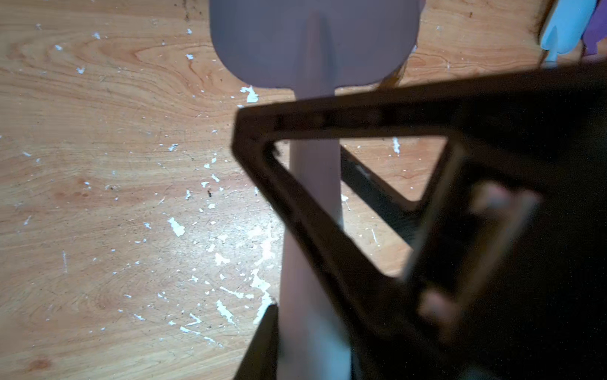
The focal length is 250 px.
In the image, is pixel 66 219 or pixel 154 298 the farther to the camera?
pixel 154 298

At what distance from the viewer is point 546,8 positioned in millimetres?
304

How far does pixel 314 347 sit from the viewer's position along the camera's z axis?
0.072 metres

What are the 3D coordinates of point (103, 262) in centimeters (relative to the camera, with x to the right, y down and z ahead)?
(-18.6, 6.3, 24.3)

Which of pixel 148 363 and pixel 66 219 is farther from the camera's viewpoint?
pixel 148 363

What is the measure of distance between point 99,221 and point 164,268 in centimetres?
7.1

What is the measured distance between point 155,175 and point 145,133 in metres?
0.037

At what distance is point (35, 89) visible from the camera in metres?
0.190

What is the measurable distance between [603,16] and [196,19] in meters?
0.526

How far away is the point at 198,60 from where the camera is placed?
0.213m

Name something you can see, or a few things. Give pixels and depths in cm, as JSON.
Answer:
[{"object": "shovel", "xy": [314, 25], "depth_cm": 10.6}]

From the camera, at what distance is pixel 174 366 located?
301 millimetres

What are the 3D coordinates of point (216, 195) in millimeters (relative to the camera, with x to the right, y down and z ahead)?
(-86, 4, 254)

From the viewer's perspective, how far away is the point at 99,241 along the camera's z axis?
236 mm

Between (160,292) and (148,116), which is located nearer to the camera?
(148,116)

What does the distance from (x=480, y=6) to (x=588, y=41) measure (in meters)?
0.212

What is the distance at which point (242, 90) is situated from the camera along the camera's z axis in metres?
0.230

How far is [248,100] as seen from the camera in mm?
235
